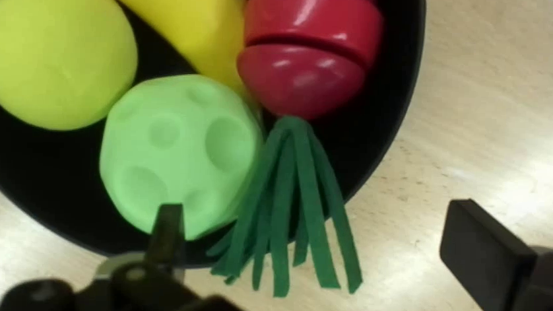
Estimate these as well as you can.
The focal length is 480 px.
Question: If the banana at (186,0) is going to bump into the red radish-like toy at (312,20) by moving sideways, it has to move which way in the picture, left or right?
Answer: right

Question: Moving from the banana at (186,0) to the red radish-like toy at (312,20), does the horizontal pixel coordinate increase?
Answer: yes

